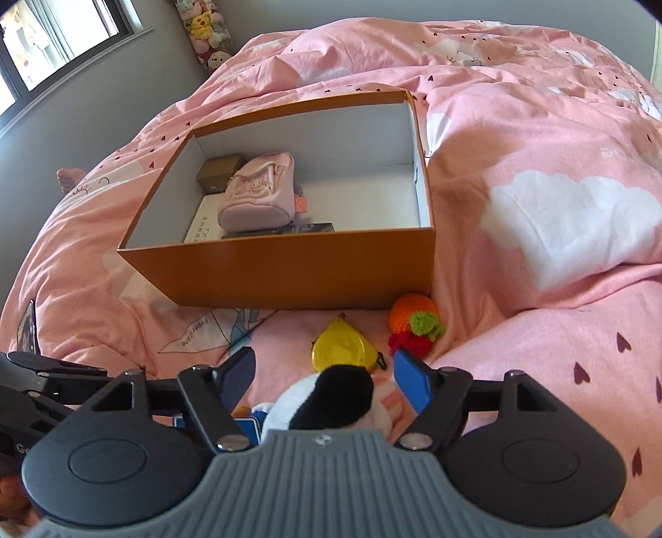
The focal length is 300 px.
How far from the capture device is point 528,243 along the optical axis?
0.200m

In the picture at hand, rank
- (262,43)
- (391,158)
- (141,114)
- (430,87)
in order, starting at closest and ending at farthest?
(391,158), (430,87), (262,43), (141,114)

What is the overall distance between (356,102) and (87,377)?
37.7 centimetres

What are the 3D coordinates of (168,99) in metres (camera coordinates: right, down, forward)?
(-0.984, -1.127, 1.525)

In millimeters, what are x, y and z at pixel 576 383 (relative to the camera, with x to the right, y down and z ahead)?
(128, 53, 112)

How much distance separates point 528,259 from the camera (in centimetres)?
20.2

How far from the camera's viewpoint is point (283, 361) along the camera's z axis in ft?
0.935

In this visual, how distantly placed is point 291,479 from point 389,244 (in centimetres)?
18.2

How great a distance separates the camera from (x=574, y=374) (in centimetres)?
11.7

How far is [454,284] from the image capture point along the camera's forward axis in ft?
0.849

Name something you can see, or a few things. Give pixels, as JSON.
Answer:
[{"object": "white-and-black plush", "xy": [331, 399]}]

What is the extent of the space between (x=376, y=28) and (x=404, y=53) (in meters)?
0.110

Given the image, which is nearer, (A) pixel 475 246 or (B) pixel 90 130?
(A) pixel 475 246

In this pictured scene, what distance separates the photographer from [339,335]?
0.885 ft

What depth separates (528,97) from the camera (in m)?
0.301

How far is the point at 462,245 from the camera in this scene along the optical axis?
0.821ft

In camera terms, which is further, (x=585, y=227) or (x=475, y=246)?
(x=475, y=246)

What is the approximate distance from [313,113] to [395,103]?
3.96 inches
